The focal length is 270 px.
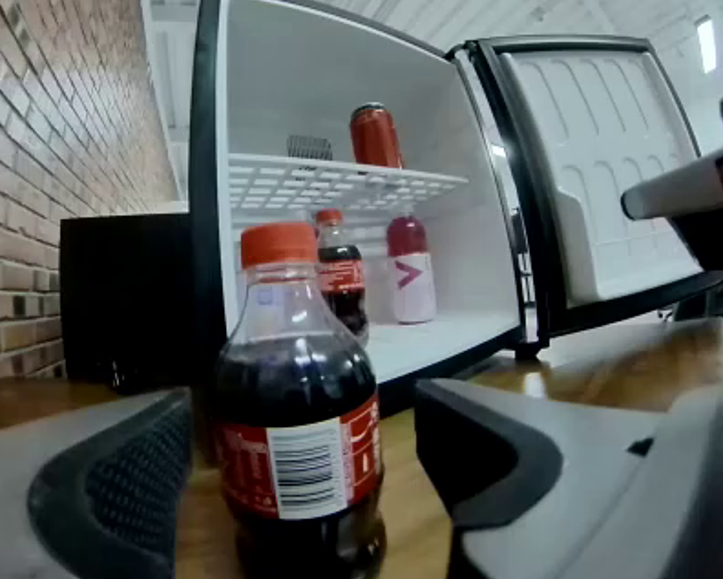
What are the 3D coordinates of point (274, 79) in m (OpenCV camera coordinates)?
(-0.111, -0.300, 0.311)

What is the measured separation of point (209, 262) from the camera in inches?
6.52

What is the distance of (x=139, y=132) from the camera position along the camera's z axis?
1.07m

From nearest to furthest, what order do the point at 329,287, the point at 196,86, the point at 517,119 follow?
the point at 196,86 → the point at 329,287 → the point at 517,119

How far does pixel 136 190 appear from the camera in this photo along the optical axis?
3.697 ft

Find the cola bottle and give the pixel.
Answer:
[296,464]

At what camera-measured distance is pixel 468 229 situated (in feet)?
1.39

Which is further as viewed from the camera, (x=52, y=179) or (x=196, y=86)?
(x=52, y=179)

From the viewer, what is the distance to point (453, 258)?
17.77 inches

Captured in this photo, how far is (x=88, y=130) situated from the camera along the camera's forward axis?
527 millimetres

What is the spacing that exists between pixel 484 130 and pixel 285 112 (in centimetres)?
31.9

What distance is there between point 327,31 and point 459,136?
0.25m

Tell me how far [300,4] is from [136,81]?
1.46 m

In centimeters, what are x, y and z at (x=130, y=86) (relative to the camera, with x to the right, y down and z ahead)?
(-107.6, -98.3, 80.8)

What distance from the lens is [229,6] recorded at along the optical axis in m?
0.18

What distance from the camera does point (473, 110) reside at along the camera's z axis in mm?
375

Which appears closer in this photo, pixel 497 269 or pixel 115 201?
pixel 497 269

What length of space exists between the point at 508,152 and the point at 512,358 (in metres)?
0.29
